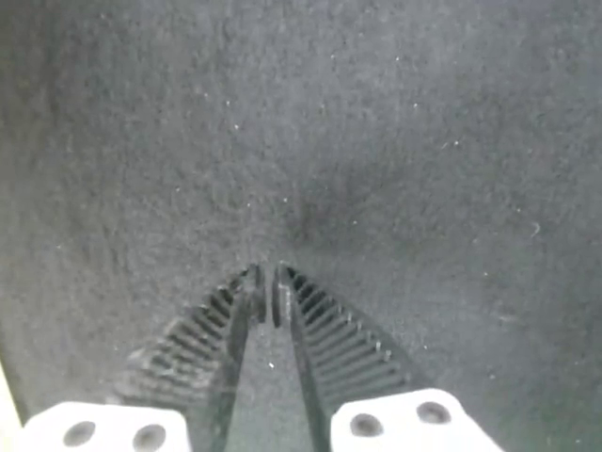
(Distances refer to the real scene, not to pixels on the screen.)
As the crow flies, the spot at (472, 101) to the spot at (391, 19) is 34 millimeters.
The spot at (472, 101) sits 129 millimeters from the camera.
The distance from the camera to the spot at (585, 66) is 127 millimeters.
Between the spot at (391, 19) and the spot at (288, 367), the more distant from the lens is the spot at (288, 367).
